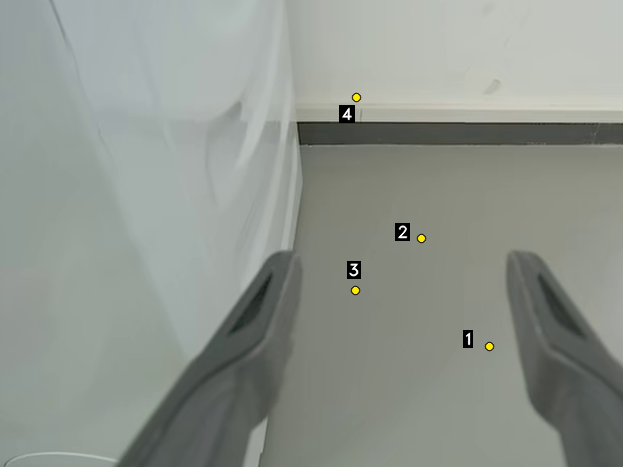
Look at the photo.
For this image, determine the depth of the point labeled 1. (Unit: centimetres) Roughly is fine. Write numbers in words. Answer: Fifty-seven centimetres
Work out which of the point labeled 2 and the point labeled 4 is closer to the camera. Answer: The point labeled 2
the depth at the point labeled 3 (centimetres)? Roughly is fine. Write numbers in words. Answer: Sixty-five centimetres
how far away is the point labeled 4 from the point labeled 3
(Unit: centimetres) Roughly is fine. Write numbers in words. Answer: Thirty-four centimetres
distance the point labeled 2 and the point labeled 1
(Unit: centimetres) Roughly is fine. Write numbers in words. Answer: Nineteen centimetres
